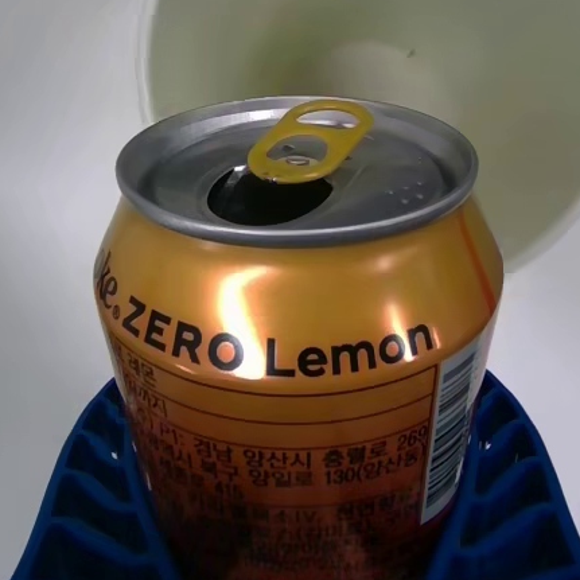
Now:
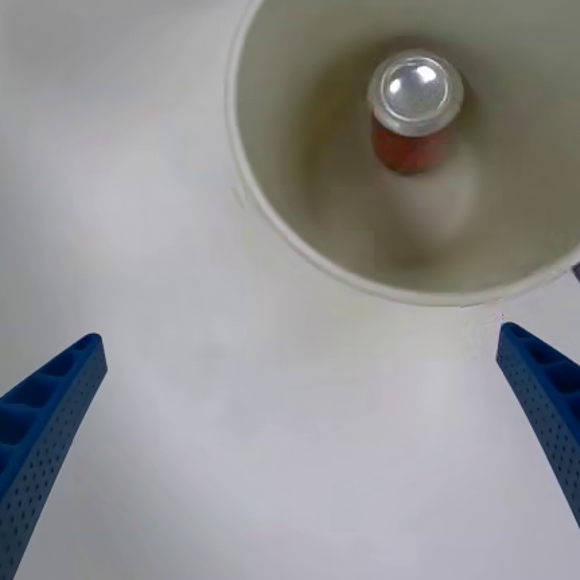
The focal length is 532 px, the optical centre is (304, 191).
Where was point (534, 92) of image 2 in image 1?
[495, 15]
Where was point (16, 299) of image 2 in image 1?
[19, 345]
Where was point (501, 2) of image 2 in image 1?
out of view
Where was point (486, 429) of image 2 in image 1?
[517, 364]
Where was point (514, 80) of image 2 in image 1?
[470, 5]
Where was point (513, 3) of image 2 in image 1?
out of view
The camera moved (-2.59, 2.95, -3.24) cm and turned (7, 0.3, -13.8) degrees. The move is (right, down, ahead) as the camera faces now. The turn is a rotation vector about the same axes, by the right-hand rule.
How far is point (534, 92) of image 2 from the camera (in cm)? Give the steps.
In image 1: (495, 15)
Lens distortion: small
Corrected for the turn = (495, 15) rotated by (-7, -0.3, 13.8) degrees = (515, 132)
Disparity in y = 132 - 92 = 40 px
Pixels from centre = 132 - 191 = -59 px
Depth = (focal length * move down - pixels from centre * move ahead) / disparity = (532 * 2.95 - (-59) * (-3.24)) / 40 = (1569.4 - 191.16) / 40 = 1378.24 / 40 = 34.5 cm
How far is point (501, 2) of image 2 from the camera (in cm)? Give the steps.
In image 1: out of view, so can't triangulate
Depth: about 30.9 cm
